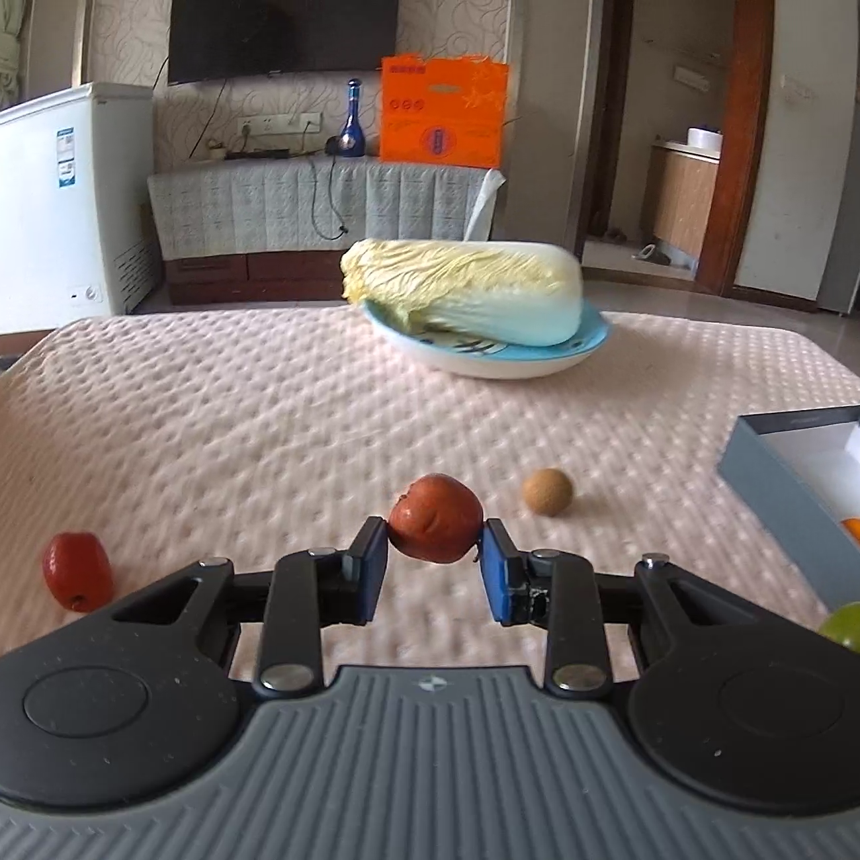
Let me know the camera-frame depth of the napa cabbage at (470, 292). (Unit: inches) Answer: 14.4 in
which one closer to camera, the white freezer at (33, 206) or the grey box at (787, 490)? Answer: the grey box
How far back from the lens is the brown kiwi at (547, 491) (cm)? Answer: 23.8 cm
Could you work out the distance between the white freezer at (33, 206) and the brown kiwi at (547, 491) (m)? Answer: 1.786 m
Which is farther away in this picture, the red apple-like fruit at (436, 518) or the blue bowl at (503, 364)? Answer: the blue bowl
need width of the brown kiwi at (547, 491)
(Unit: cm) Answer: 2.8 cm
